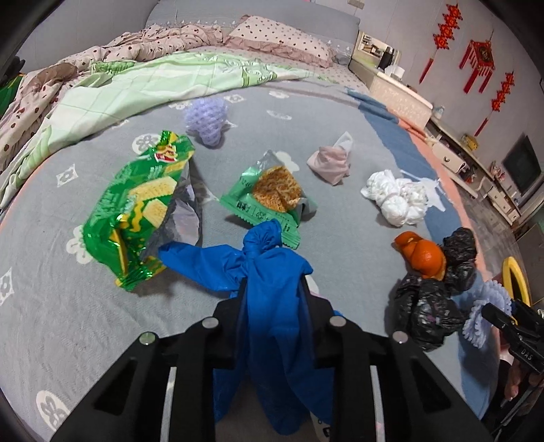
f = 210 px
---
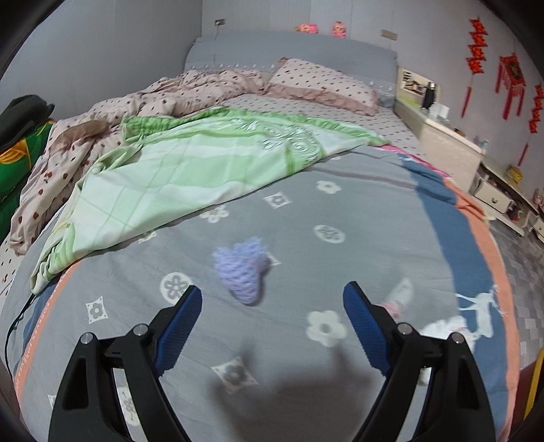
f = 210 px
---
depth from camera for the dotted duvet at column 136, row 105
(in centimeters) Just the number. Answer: 71.1
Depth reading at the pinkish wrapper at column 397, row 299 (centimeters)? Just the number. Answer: 20.4
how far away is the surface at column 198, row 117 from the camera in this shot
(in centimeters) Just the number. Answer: 73.8
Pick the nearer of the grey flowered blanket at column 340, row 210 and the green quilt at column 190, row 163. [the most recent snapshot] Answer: grey flowered blanket
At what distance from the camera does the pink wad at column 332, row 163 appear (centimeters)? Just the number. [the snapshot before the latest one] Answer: 23.6
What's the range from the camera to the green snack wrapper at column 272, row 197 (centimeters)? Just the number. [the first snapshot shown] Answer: 18.1
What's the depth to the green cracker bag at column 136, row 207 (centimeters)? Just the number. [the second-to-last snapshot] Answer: 9.7
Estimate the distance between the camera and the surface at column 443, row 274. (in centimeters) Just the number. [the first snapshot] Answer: 16.4
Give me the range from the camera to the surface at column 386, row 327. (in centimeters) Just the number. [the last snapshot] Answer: 7.1
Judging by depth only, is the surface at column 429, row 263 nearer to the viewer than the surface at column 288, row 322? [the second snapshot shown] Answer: no
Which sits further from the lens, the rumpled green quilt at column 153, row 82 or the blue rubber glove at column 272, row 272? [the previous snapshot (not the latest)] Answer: rumpled green quilt
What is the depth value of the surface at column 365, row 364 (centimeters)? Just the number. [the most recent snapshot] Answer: 17.9
